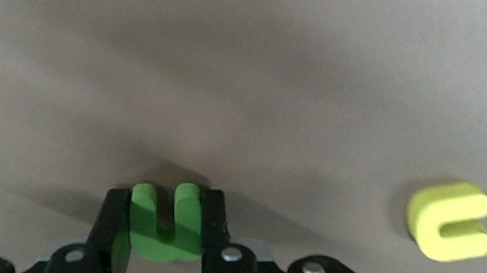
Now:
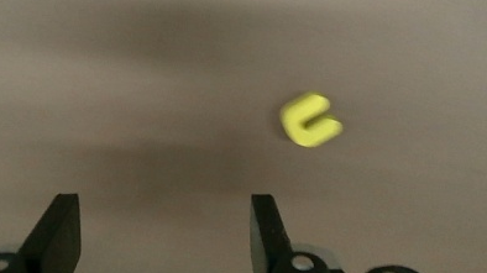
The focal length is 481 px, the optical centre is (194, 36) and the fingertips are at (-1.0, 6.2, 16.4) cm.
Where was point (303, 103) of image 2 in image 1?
[453, 199]
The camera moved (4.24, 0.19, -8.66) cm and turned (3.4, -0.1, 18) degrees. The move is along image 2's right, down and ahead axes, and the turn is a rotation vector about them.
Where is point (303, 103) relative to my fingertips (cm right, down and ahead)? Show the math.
Match in image 1: (453, 199)
Lens distortion: small
With the camera's turn undone = (453, 199) rotated by (-3.4, 0.1, -18) degrees = (501, 141)
Parallax in x = 501 - 303 = 198 px
Pixels from centre = 501 - 194 = 307 px
Depth = (focal length · move right - pixels from centre · move ahead) / parallax = (481 · 4.24 - 307 · (-8.66)) / 198 = (2039.44 - (-2658.62)) / 198 = 4698.06 / 198 = 23.7 cm
Right of the camera = (x - centre x) · depth / focal length = (303 - 194) · 23.7 / 481 = 5.4 cm
Down from the camera = (y - centre y) · depth / focal length = (103 - 36) · 23.7 / 481 = 3.3 cm
Offset = (right, down, depth) - fingertips = (5.4, 3.3, 23.7) - (-1.0, 6.2, 16.4) = (6.4, -2.9, 7.3) cm
Between the fingers? no
